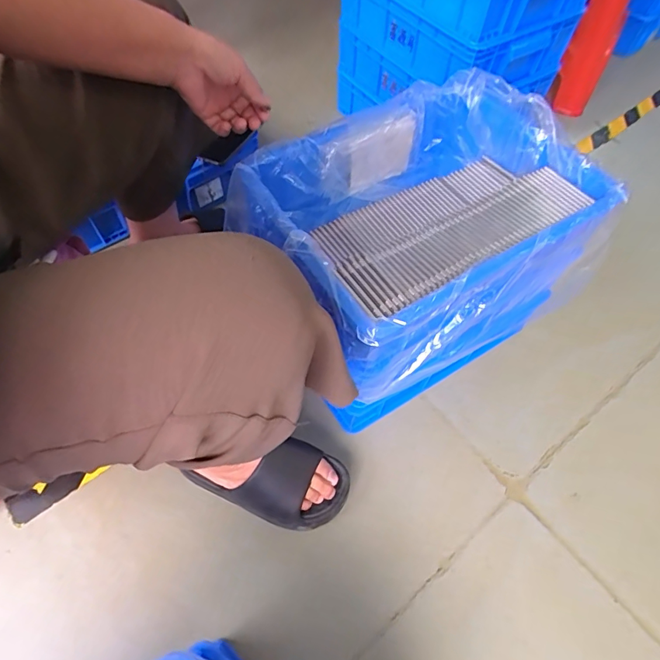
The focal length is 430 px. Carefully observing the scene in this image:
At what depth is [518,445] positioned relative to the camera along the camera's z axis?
27.03 inches

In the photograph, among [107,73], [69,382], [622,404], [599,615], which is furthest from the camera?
[622,404]

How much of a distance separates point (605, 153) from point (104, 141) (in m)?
1.085

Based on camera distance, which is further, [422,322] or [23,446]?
[422,322]

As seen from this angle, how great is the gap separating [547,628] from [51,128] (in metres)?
0.821

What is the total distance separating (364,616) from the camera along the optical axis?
0.569 m

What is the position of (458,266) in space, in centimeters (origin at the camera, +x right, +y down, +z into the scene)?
(14.8, -7.3, 50.1)

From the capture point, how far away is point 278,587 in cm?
58.4

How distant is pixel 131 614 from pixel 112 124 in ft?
1.944

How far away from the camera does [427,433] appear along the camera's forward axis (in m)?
0.692

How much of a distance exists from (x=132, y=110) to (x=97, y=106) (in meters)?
0.033

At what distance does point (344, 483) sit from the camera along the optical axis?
60.0 centimetres

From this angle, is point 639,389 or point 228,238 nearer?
point 228,238

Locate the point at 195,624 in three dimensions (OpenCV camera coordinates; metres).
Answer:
(-0.173, 0.378, 0.558)

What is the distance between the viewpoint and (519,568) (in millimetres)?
596

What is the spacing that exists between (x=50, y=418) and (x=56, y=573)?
1.513 ft

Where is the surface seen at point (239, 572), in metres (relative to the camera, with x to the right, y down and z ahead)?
(-0.123, 0.330, 0.592)

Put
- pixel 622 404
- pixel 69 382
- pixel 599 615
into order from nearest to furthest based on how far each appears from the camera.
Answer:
pixel 69 382 → pixel 599 615 → pixel 622 404

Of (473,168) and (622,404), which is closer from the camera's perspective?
(473,168)

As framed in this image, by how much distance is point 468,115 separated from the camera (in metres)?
0.678

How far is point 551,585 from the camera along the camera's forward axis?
0.586 m

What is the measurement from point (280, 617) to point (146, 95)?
0.646m

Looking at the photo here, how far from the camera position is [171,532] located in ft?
1.995
